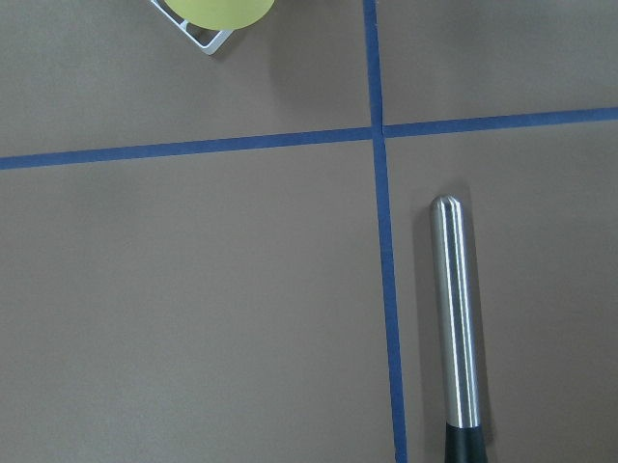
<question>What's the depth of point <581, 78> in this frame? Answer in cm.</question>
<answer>34.7</answer>
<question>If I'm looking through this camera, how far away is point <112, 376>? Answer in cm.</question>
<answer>36.8</answer>
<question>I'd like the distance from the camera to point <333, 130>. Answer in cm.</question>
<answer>35.6</answer>
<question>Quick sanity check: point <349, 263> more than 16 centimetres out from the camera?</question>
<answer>Yes.</answer>
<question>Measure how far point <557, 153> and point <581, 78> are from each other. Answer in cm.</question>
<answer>6.1</answer>
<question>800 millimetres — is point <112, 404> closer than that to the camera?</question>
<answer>Yes.</answer>
